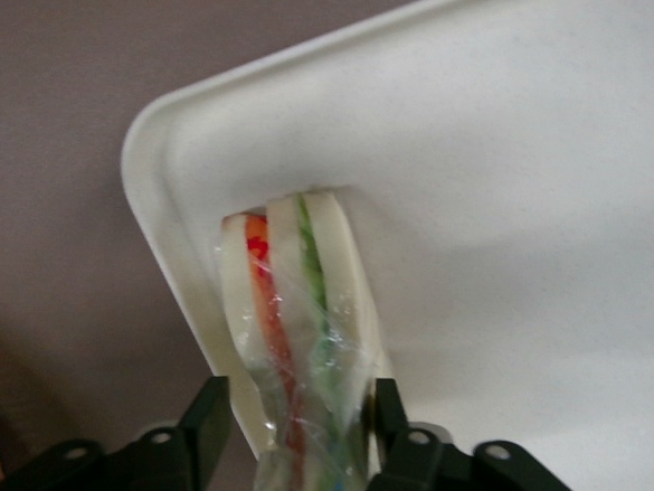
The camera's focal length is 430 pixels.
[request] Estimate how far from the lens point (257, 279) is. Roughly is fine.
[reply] From the viewpoint of this photo, point (257, 279) is 153 mm away.
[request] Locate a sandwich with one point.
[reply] (300, 308)
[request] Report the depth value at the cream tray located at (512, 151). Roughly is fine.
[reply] Judging by eye, the cream tray located at (512, 151) is 155 mm from the camera.
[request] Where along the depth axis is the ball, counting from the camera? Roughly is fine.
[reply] I don't see any ball in this image.
